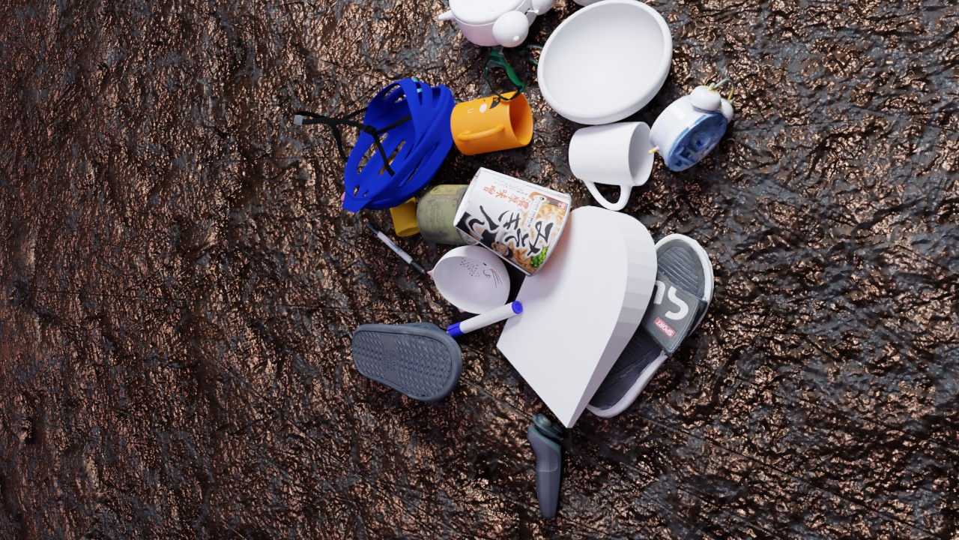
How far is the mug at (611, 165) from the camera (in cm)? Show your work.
Edge pixels: (613, 123), (613, 210)
Actual span parallel to the image plane: about 11.5 cm
Apparent span = 210 - 123 = 87 px
Focal length: about 690 px
Distance = focal length * actual span / apparent span = 690 * 11.5 / 87 = 91.2 cm
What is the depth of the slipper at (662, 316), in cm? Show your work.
Edge pixels: (688, 236), (610, 417)
Actual span parallel to the image plane: about 25.4 cm
Apparent span = sqrt((688 - 610)^2 + (417 - 236)^2) = 197 px
Distance = focal length * actual span / apparent span = 690 * 25.4 / 197 = 89.0 cm
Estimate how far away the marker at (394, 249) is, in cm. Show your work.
Edge pixels: (366, 223), (425, 273)
Actual span parallel to the image plane: about 12.7 cm
Apparent span = sqrt((425 - 366)^2 + (273 - 223)^2) = 77 px
Distance = focal length * actual span / apparent span = 690 * 12.7 / 77 = 113.8 cm
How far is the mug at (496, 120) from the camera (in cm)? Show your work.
Edge pixels: (451, 130), (532, 117)
Actual span parallel to the image plane: about 11.9 cm
Apparent span = sqrt((532 - 451)^2 + (130 - 117)^2) = 82 px
Distance = focal length * actual span / apparent span = 690 * 11.9 / 82 = 100.1 cm
